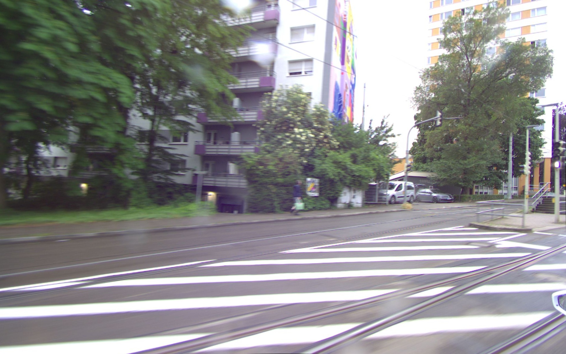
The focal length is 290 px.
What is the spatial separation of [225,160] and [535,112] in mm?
44533

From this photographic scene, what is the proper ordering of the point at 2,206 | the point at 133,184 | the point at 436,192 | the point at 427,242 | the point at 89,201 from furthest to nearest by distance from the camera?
the point at 436,192 → the point at 89,201 → the point at 133,184 → the point at 2,206 → the point at 427,242

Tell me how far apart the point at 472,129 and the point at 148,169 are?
31410 millimetres

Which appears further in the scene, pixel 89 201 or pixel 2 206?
pixel 89 201

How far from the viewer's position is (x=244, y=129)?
2556cm

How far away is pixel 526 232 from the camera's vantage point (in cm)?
919

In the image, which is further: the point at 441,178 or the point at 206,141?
the point at 441,178

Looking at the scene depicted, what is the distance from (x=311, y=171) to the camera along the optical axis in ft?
59.0

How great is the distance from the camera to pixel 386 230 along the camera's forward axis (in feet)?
31.0

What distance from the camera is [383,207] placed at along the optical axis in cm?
1777

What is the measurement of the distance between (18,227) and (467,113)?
3369 centimetres

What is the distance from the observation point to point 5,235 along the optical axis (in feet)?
26.2

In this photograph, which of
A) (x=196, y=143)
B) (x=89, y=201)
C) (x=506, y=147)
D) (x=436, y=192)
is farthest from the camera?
(x=506, y=147)

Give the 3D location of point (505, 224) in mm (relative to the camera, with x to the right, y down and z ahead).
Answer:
(7632, 1528, 10066)

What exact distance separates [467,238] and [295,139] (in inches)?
427

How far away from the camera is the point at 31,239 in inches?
323

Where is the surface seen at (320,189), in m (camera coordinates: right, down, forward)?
(2.20, 0.64, 18.08)

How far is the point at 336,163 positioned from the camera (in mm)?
17696

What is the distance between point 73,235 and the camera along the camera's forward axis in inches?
344

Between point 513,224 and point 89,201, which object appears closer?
point 513,224

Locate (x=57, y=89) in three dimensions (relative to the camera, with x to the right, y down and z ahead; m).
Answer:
(-7.76, -2.92, 9.90)

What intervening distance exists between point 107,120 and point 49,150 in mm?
29433

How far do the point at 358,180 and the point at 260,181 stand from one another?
299 inches
